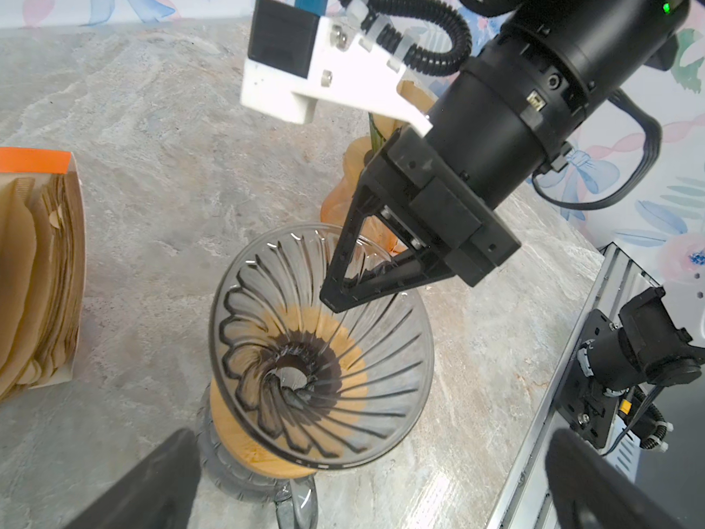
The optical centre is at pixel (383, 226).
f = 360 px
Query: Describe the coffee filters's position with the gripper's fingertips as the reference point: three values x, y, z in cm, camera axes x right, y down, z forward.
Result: -24.2, -2.1, 14.4
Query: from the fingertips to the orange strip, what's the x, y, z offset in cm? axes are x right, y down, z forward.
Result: -23.9, -9.5, 14.6
